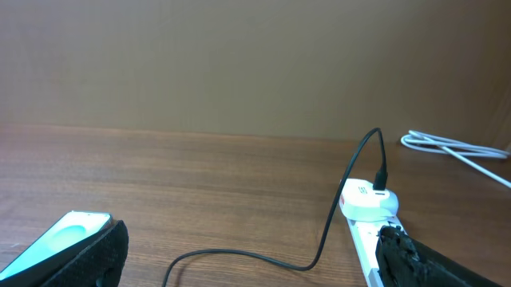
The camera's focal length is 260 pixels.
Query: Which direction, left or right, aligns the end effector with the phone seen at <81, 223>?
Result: left
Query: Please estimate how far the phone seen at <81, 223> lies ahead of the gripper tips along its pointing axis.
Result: Roughly 19.6 cm ahead of the tips.
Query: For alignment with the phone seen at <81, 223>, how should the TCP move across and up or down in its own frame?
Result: Move 23.3 cm to the left and 17.1 cm down.
